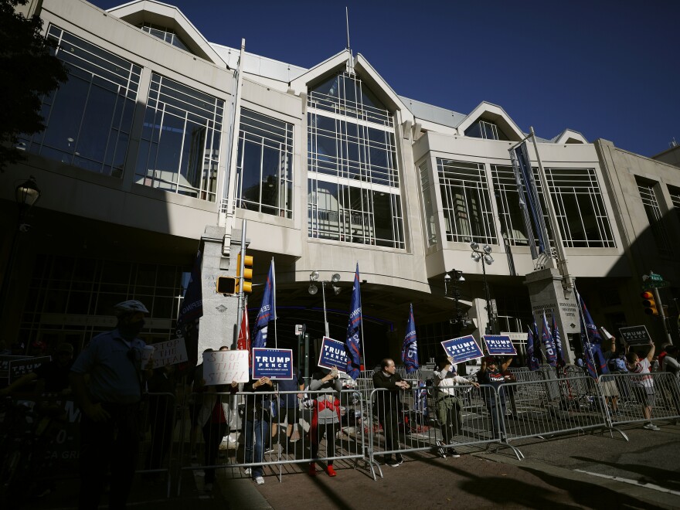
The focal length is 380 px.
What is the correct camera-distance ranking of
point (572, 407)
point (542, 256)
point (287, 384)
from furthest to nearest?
point (542, 256)
point (572, 407)
point (287, 384)

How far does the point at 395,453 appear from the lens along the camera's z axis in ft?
23.2

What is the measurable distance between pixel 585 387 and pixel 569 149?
68.0ft

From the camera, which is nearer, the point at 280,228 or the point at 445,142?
the point at 280,228

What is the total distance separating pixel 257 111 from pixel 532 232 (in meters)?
17.0

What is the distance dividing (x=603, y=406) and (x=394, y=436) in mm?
4840

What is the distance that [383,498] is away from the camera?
16.6 feet

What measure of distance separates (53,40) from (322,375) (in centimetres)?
1175

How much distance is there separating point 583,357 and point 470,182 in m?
12.2

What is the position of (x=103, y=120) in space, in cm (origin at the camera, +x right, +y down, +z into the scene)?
(-942, -535, 1519)

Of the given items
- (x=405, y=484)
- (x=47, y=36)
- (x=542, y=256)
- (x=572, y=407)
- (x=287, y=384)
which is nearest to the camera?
(x=405, y=484)

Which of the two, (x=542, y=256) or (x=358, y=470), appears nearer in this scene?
(x=358, y=470)

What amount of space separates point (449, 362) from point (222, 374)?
519cm

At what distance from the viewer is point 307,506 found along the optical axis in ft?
15.9

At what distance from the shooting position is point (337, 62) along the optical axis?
24062 mm

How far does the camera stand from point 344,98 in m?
24.5

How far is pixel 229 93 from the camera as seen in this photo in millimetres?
18688

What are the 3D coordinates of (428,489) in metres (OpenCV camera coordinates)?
(1.24, 3.29, 5.34)

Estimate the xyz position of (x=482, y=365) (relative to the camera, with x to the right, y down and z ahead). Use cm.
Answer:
(376, 292, 1003)

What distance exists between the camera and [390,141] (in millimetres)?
25266

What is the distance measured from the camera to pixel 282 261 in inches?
741

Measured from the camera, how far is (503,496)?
192 inches

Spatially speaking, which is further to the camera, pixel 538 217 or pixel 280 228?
pixel 538 217
